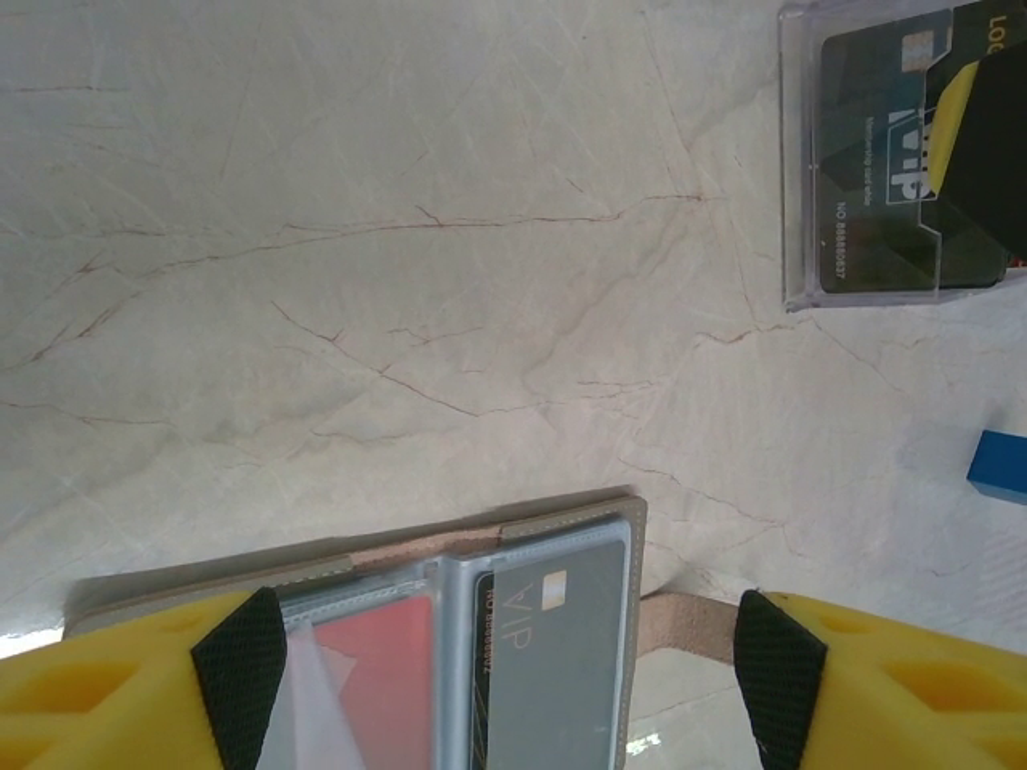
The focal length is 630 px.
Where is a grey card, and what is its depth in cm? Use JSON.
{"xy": [554, 658], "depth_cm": 18.7}
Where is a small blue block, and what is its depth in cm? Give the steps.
Location: (998, 466)
Opposite edges: (994, 497), (1007, 433)
Apparent size = sqrt((1007 - 994)^2 + (497 - 433)^2) = 65 px
Physical size: about 3.9 cm
Distance = focal length * physical size / apparent size = 630 * 3.9 / 65 = 37.8 cm
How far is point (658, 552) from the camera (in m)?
0.222
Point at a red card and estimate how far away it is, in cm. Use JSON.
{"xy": [373, 682], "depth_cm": 15.5}
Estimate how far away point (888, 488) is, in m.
0.312
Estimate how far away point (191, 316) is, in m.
0.130
